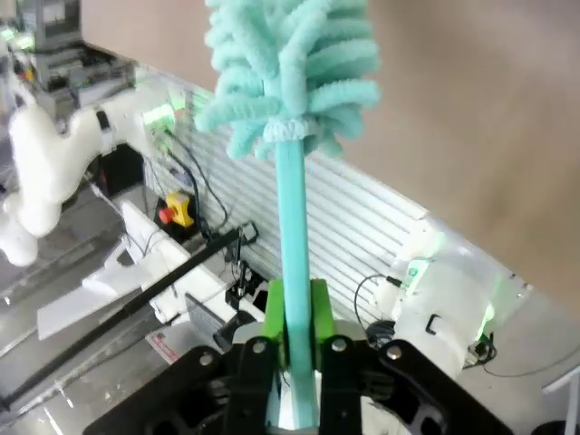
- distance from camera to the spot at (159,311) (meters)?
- 1.272 meters.
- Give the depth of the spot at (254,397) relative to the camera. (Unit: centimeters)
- 8.1 centimeters.
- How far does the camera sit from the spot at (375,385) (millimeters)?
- 95 millimeters.
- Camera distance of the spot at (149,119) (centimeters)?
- 71.1 centimeters.
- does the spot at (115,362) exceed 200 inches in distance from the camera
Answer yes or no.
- No.
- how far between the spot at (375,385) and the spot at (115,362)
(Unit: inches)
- 115.8 inches.
